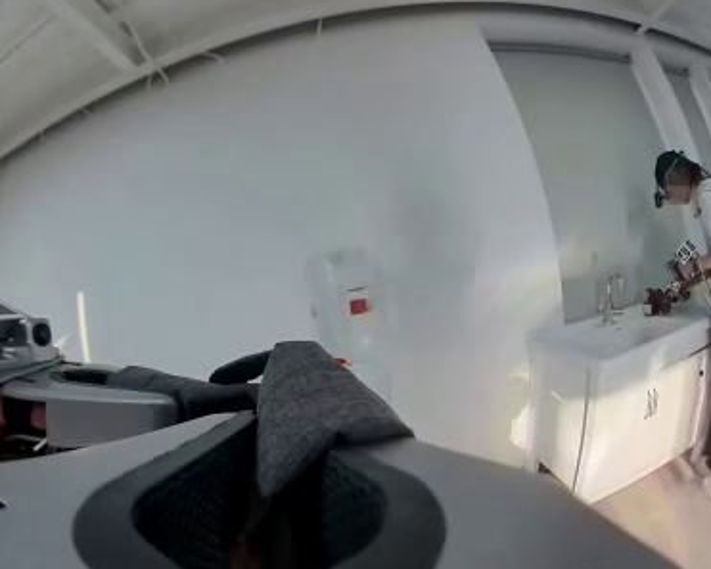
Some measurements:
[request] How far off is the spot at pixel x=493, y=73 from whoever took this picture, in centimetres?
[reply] approximately 144 cm
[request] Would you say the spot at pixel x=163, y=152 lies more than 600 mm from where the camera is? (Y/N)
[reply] Y
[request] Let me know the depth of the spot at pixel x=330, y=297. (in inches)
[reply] approximately 43 in
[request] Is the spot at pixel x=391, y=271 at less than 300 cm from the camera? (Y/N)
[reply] Y
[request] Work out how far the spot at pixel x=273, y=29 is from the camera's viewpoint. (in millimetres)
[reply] approximately 1380 mm
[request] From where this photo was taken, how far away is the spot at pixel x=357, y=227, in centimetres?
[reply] approximately 138 cm
